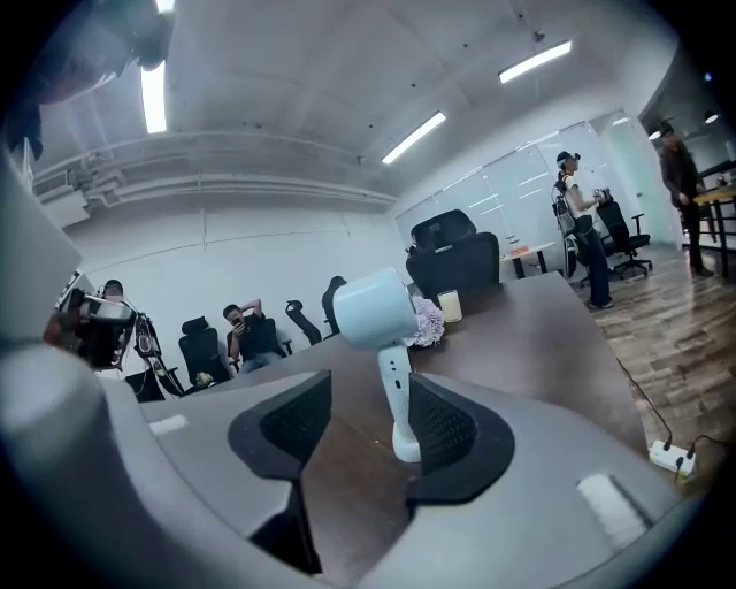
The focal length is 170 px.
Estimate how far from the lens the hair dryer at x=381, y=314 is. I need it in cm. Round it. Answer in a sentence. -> From the viewpoint of this photo, the hair dryer at x=381, y=314 is 12 centimetres away.
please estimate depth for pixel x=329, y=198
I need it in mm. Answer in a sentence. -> From where the picture was taken, pixel x=329, y=198 is about 3363 millimetres away.
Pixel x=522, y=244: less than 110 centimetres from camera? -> no
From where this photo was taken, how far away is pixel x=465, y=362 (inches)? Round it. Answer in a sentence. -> Pixel x=465, y=362 appears at a camera distance of 10 inches.
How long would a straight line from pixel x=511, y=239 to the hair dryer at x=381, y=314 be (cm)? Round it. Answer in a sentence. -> Pixel x=511, y=239 and the hair dryer at x=381, y=314 sit about 346 centimetres from each other.
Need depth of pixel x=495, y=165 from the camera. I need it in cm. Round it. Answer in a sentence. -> From the lens, pixel x=495, y=165 is about 230 centimetres away.
